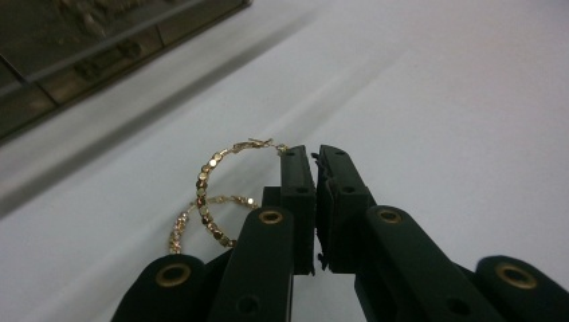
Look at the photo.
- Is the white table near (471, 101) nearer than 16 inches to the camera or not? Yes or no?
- yes
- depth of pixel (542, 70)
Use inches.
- approx. 7.8 inches
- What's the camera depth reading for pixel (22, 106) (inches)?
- approx. 5.9 inches
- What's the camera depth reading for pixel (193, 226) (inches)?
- approx. 5.3 inches
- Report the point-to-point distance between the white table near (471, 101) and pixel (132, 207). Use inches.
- approx. 8.0 inches
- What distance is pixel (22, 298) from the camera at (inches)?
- approx. 4.6 inches
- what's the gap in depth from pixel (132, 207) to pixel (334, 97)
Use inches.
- approx. 1.6 inches
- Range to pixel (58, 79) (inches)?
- approx. 6.1 inches
